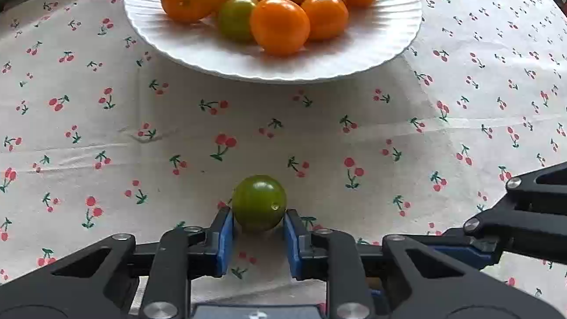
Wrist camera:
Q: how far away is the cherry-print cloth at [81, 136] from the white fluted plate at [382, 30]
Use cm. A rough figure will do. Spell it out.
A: Twenty-one centimetres
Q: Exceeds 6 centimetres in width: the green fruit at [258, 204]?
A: Nope
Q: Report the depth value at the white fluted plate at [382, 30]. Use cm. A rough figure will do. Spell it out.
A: Twenty centimetres
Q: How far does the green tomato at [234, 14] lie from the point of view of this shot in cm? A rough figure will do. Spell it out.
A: Nineteen centimetres
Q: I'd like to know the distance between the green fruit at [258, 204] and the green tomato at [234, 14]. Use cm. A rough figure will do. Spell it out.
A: Eleven centimetres
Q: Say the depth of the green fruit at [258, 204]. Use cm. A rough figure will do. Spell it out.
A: Fifteen centimetres
